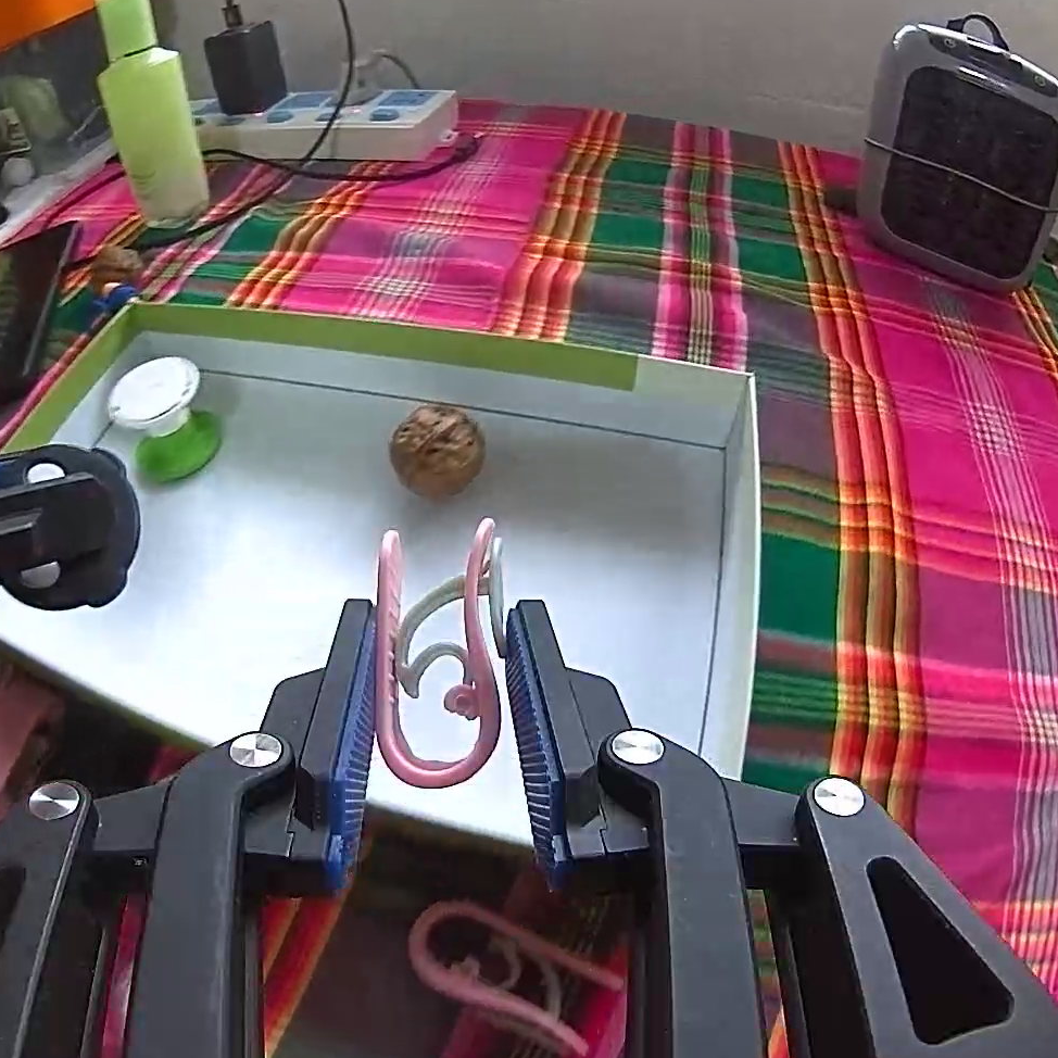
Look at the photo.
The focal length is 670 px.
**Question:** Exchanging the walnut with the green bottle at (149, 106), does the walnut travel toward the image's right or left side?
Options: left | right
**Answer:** left

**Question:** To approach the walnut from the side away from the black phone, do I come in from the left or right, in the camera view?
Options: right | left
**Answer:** right

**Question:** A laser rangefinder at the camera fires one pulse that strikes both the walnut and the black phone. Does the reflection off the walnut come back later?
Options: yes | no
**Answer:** no

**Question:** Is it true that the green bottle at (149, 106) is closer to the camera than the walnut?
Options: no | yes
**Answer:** no

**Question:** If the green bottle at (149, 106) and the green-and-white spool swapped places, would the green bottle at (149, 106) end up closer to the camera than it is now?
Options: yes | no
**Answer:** yes

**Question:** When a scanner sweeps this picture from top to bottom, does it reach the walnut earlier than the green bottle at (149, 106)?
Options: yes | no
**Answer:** no

